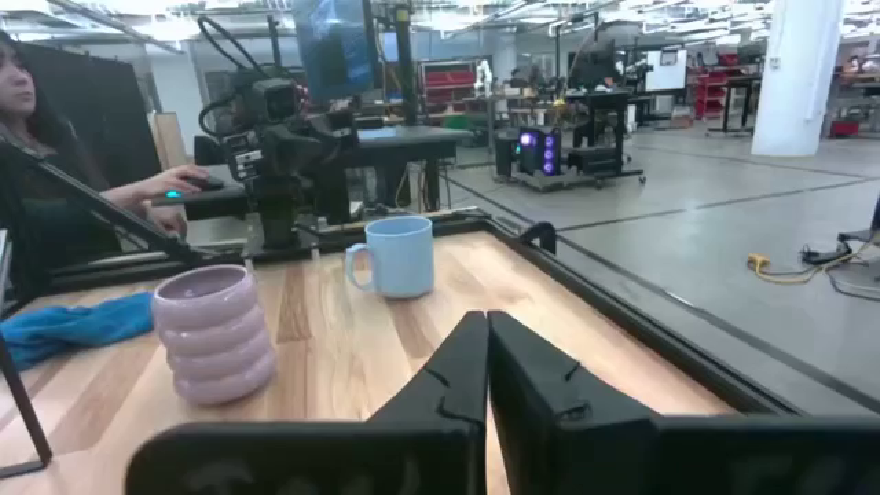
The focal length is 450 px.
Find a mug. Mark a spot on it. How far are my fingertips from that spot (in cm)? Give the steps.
Where the fingertips would meet: pixel (485, 324), depth ≈ 10.9 cm
Mug: pixel (399, 246), depth ≈ 54.4 cm
Ahead = object depth - fingertip depth = 54.4 - 10.9 = 43.5 cm
Right of the fingertips ≈ -6.3 cm
Down from the fingertips ≈ -2.1 cm
Total distance = √(ahead² + right² + down²) = √(43.5² + (-6.3)² + (-2.1)²) = 44.0 cm
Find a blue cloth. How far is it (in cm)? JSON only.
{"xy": [52, 330], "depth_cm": 48.2}
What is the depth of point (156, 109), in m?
5.088
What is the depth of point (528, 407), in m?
0.070
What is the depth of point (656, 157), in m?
5.997
